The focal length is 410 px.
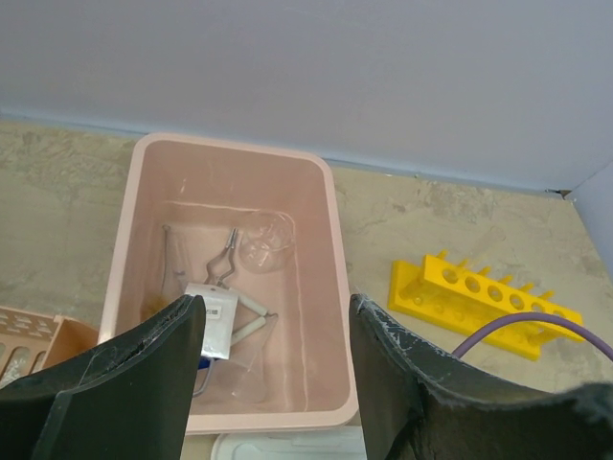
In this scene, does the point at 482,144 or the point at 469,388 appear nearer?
the point at 469,388

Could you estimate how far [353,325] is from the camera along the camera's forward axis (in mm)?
133

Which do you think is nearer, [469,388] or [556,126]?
[469,388]

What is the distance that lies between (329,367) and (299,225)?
7.64 inches

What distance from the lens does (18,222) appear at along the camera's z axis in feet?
1.578

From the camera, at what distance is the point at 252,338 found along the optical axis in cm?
48.4

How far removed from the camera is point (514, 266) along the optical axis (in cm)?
68.2

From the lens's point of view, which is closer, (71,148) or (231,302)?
(231,302)

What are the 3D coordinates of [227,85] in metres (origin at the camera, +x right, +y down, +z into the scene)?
(-0.109, -0.198, 0.564)

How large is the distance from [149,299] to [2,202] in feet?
0.743

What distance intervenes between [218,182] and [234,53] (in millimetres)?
171

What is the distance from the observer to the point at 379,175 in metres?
0.704

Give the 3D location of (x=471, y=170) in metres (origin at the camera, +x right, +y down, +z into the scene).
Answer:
(0.303, -0.110, 0.761)

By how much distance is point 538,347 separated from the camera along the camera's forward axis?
58.8 cm

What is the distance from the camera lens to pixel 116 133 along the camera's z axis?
59.1 cm

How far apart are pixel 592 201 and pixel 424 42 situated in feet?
1.720

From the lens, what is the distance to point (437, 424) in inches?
2.35
